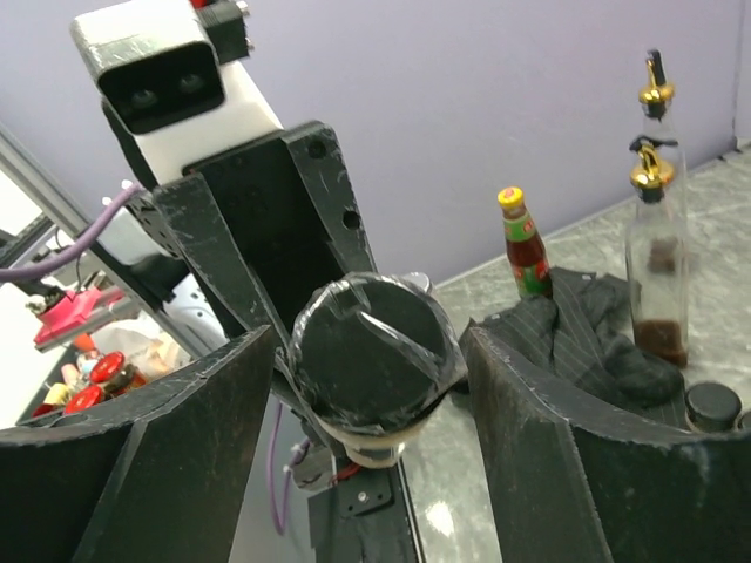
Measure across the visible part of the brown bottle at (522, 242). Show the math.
Real span ~ 4.7 cm
Endpoints: (506, 246), (540, 239)
Apparent span = sqrt((540 - 506)**2 + (246 - 239)**2) = 35 px
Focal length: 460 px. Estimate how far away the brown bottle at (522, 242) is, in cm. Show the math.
Distance from the camera = focal length * real span / apparent span = 460 * 4.7 / 35 = 61.8 cm
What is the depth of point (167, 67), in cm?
16.0
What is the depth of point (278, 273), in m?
0.22
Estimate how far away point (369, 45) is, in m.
0.62
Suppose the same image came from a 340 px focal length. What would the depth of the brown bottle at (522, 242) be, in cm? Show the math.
Distance from the camera = focal length * real span / apparent span = 340 * 4.7 / 35 = 45.7 cm
